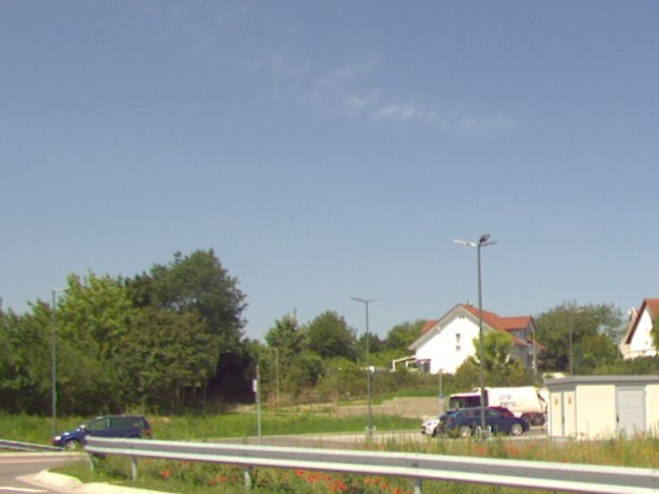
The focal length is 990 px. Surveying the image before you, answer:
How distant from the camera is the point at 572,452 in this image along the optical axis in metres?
25.2

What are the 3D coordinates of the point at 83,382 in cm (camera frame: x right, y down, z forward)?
(-1703, 968, 7608)

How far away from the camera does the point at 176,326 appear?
81054 millimetres

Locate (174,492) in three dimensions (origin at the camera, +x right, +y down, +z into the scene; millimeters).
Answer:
(-2438, 3869, 16599)

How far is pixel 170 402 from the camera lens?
264 ft

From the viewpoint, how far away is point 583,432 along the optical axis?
28.0 m

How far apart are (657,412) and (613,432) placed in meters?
1.64

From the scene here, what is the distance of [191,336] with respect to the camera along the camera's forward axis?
80020 mm

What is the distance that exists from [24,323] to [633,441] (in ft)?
193

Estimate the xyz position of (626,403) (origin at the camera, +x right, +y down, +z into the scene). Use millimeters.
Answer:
(8847, 4479, 28486)

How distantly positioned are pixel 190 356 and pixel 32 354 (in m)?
11.1

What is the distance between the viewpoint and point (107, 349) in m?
81.8

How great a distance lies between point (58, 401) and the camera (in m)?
76.3

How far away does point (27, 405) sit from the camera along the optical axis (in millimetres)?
75556

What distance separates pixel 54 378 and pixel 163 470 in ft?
186

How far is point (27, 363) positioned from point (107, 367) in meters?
7.26

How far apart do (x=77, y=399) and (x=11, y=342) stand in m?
5.98

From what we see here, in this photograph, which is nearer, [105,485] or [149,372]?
[105,485]

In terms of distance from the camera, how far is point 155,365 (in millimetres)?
78271
